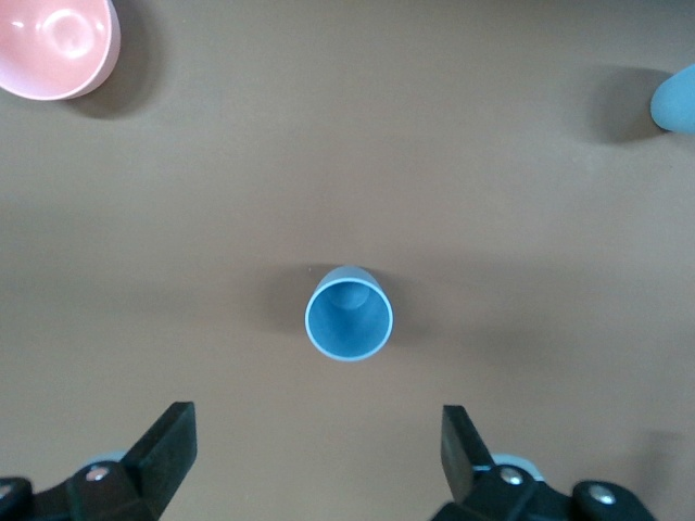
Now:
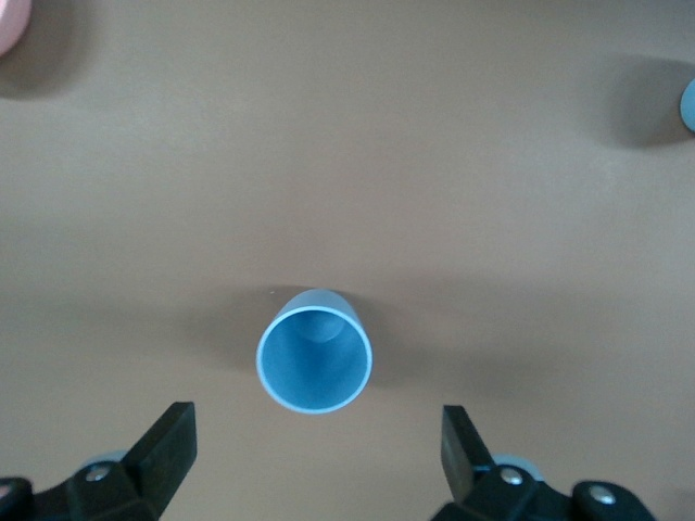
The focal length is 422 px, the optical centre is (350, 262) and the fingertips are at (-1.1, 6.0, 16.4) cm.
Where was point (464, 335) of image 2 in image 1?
[469, 303]
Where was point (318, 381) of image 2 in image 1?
[347, 342]
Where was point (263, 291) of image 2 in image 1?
[302, 268]
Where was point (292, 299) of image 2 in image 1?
[328, 274]
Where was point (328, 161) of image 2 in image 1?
[354, 160]
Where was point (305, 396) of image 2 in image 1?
[337, 355]
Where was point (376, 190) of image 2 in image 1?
[394, 184]
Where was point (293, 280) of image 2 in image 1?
[327, 259]
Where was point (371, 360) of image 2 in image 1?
[392, 320]
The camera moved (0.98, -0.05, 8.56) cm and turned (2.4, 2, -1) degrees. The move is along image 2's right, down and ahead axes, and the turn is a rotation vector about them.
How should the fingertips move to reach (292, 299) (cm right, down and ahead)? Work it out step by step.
In image 1: (328, 274)
Lens distortion: small
Corrected for the turn = (328, 274) rotated by (-2.4, -2, 1) degrees = (313, 291)
Parallax in x = 313 - 292 = 21 px
Pixels from centre = 313 - 350 = -37 px
Depth = (focal length * move right - pixels from centre * move ahead) / parallax = (422 * 0.98 - (-37) * 8.56) / 21 = (413.56 - (-316.72)) / 21 = 730.28 / 21 = 34.8 cm
Right of the camera = (x - centre x) * depth / focal length = (292 - 350) * 34.8 / 422 = -4.8 cm
Down from the camera = (y - centre y) * depth / focal length = (299 - 262) * 34.8 / 422 = 3.1 cm
Offset = (right, down, depth) - fingertips = (-4.8, 3.1, 34.8) - (-1.1, 6.0, 16.4) = (-3.7, -2.9, 18.4) cm
Between the fingers? no
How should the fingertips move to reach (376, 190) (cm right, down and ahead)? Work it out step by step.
In image 1: (394, 184)
Lens distortion: small
Corrected for the turn = (394, 184) rotated by (-2.4, -2, 1) degrees = (380, 203)
Parallax in y = 203 - 190 = 13 px
Pixels from centre = 203 - 262 = -59 px
Depth = (focal length * move down - pixels from centre * move ahead) / parallax = (422 * (-0.05) - (-59) * 8.56) / 13 = (-21.1 - (-505.04)) / 13 = 483.94 / 13 = 37.2 cm
Right of the camera = (x - centre x) * depth / focal length = (376 - 350) * 37.2 / 422 = 2.3 cm
Down from the camera = (y - centre y) * depth / focal length = (190 - 262) * 37.2 / 422 = -6.3 cm
Offset = (right, down, depth) - fingertips = (2.3, -6.3, 37.2) - (-1.1, 6.0, 16.4) = (3.4, -12.3, 20.8) cm
Between the fingers? no
